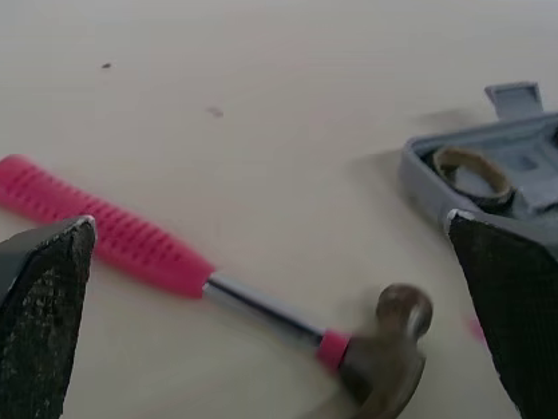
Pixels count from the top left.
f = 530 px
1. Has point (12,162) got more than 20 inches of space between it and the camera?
No.
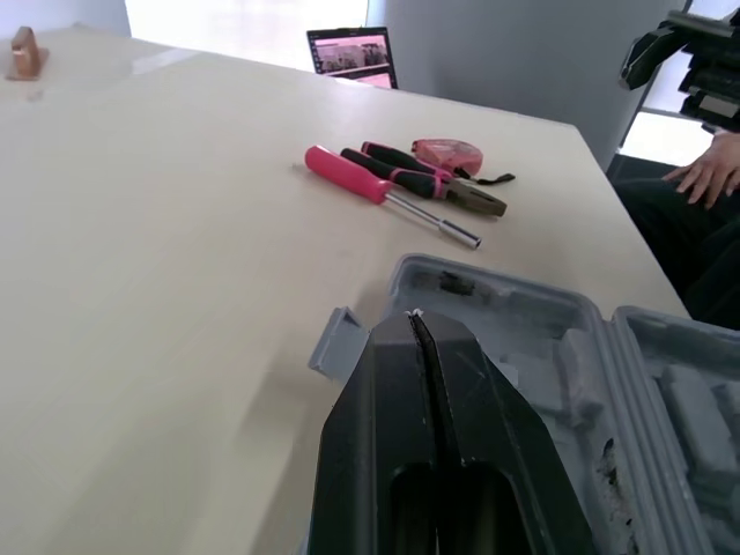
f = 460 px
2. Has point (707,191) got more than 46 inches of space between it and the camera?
No.
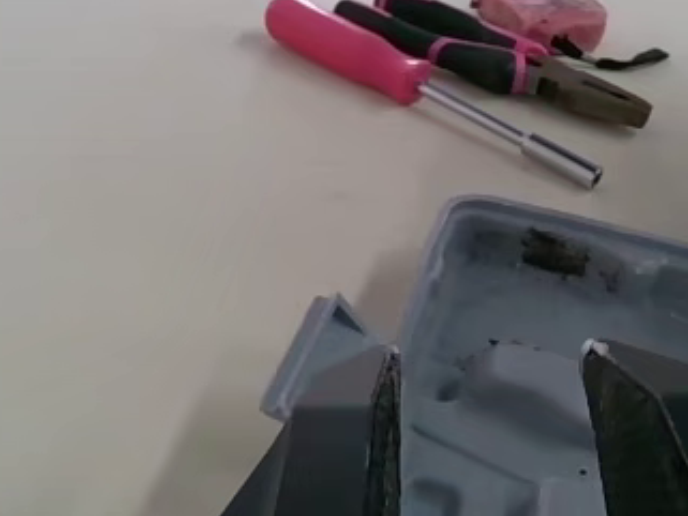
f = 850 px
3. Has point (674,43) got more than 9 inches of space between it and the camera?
Yes.
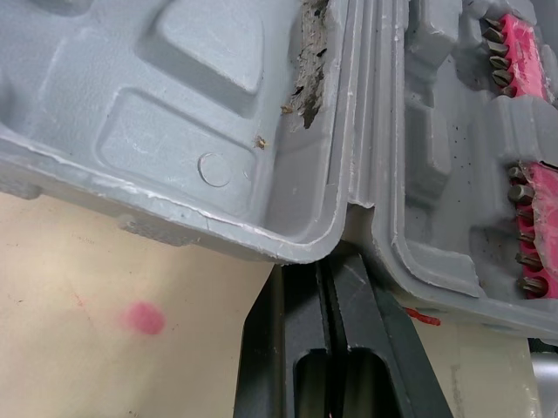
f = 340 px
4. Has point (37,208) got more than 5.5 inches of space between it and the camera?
No.
